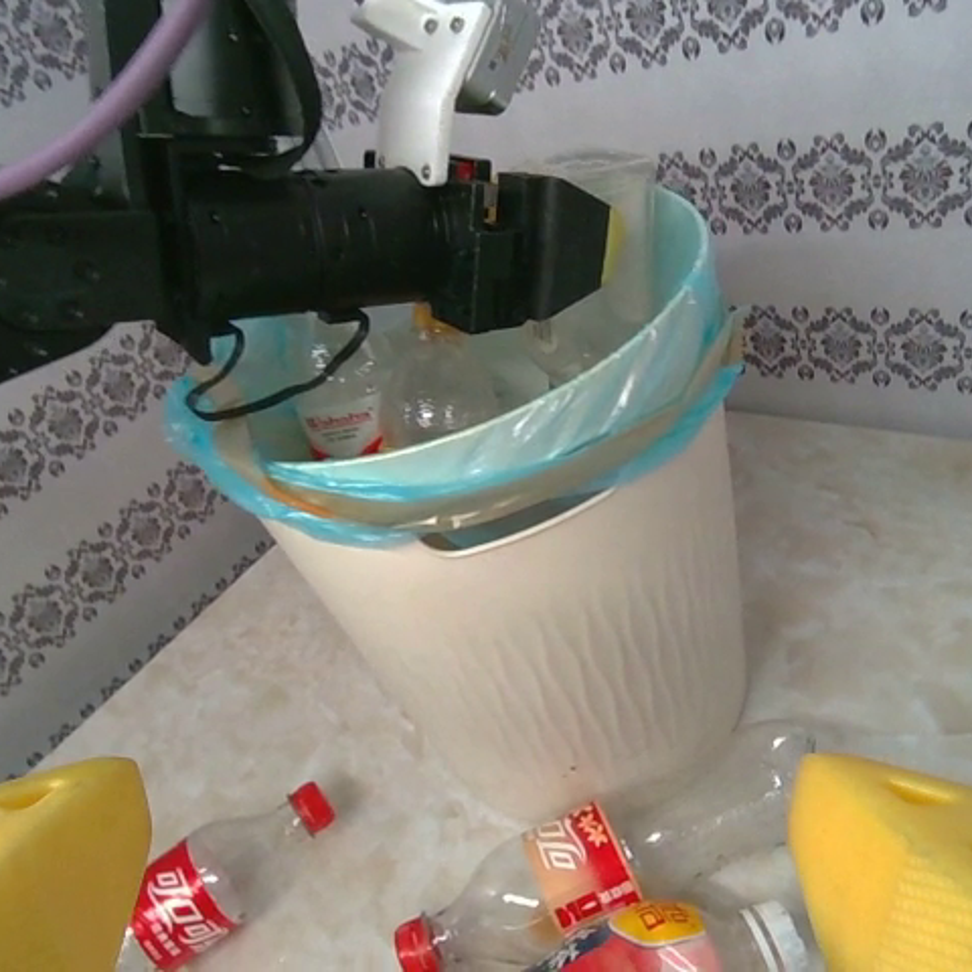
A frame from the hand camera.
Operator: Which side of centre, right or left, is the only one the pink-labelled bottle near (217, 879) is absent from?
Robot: right
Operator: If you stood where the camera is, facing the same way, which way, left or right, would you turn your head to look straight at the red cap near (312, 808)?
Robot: left
